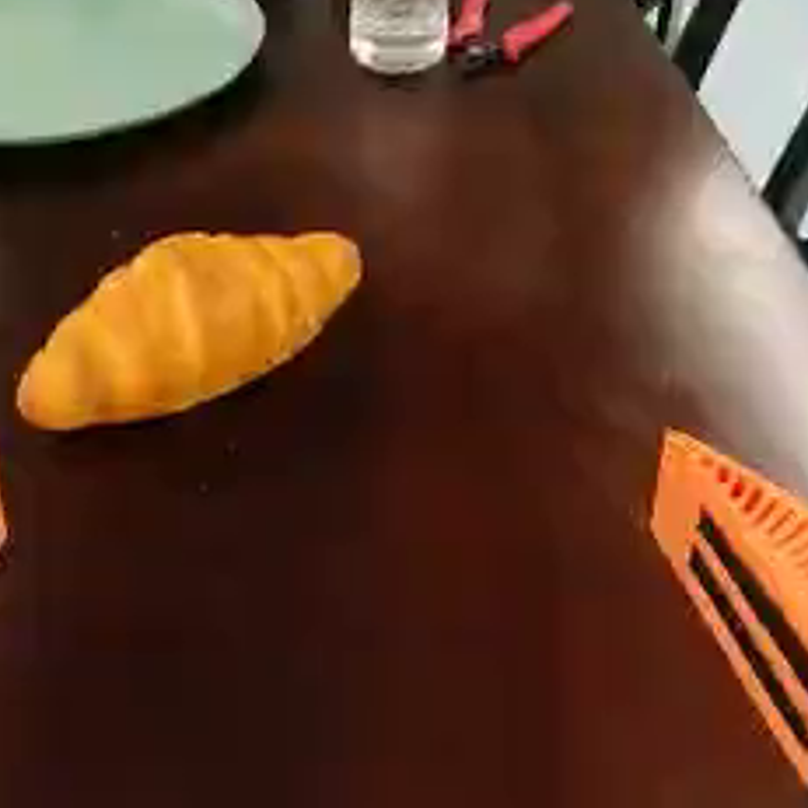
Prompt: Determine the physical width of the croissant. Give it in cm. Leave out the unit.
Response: 5.9

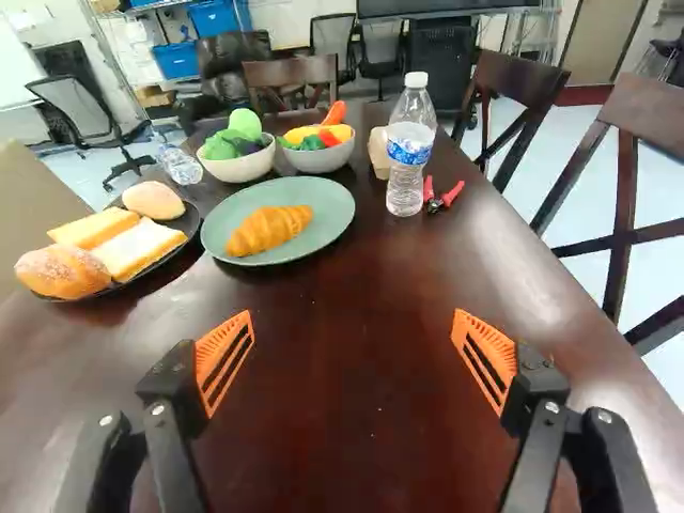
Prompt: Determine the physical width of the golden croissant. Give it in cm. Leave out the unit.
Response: 5.9

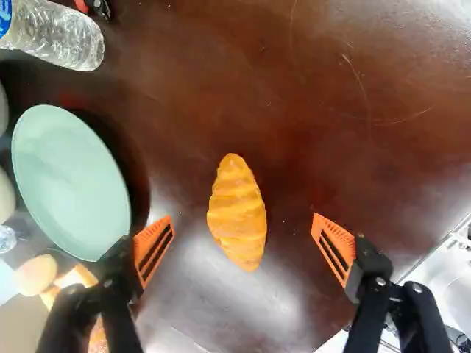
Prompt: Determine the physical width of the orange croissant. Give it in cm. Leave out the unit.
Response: 6.1

